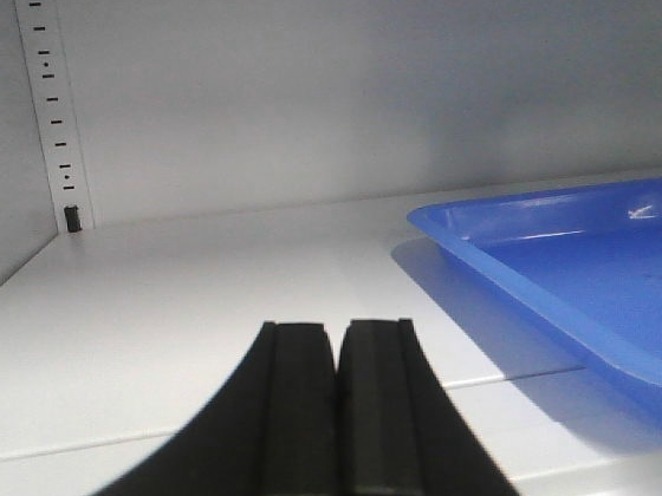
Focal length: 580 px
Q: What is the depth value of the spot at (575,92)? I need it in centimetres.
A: Roughly 59.0 cm from the viewpoint.
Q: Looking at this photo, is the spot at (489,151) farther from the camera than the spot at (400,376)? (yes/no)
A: Yes.
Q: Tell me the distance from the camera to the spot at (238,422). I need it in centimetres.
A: The spot at (238,422) sits about 8.2 cm away.
